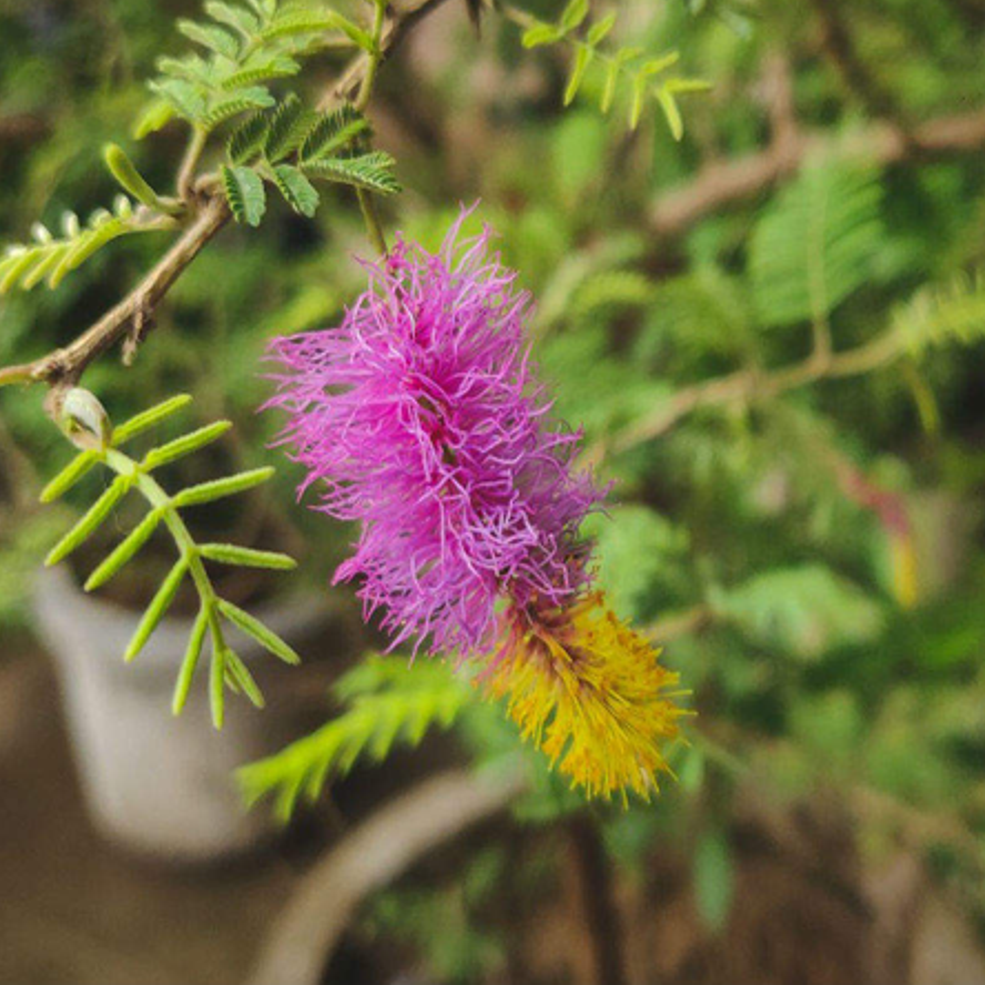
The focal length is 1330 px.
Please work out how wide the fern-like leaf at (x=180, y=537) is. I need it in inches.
0.8 inches.
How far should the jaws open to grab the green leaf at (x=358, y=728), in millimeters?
13 millimeters.
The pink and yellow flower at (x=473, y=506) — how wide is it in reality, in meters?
0.030 meters.
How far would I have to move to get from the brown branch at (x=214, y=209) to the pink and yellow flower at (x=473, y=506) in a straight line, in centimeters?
4.2 centimeters.
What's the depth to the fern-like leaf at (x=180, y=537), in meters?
0.131 meters.
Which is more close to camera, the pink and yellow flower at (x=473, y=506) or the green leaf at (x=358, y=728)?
The pink and yellow flower.
